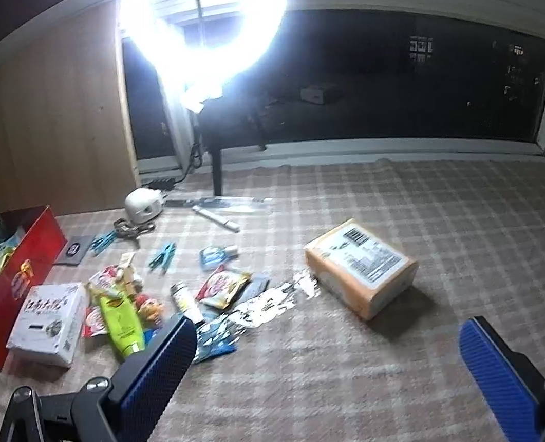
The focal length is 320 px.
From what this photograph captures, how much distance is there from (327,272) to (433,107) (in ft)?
1.590

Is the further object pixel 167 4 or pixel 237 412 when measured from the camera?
pixel 167 4

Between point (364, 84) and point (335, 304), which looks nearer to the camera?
point (335, 304)

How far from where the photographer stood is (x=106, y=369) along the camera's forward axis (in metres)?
0.318

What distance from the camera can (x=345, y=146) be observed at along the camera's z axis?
65.0cm

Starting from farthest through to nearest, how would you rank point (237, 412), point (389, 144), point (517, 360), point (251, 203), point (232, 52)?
point (389, 144) → point (251, 203) → point (232, 52) → point (237, 412) → point (517, 360)

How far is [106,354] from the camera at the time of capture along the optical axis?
0.337 metres

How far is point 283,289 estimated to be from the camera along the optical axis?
0.389 metres

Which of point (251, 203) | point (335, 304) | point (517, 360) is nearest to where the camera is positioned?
point (517, 360)

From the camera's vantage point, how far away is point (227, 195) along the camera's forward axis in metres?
0.582

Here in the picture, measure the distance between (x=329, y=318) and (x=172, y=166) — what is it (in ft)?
1.687

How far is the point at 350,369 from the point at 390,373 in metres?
0.041

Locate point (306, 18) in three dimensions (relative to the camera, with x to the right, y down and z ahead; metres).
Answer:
(0.049, -0.390, 0.517)

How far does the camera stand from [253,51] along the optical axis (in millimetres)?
415

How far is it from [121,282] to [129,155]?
254mm

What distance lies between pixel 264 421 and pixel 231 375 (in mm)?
63

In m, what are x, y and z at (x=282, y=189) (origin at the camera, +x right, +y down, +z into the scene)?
(0.018, -0.057, 0.571)

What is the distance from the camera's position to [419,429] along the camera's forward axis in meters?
0.222

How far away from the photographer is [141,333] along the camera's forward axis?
34.7 cm

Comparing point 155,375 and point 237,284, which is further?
point 237,284

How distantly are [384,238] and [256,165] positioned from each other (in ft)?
1.080

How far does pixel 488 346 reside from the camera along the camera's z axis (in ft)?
0.247

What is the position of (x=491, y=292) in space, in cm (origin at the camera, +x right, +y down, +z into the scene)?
(27.4, 9.2, 32.2)
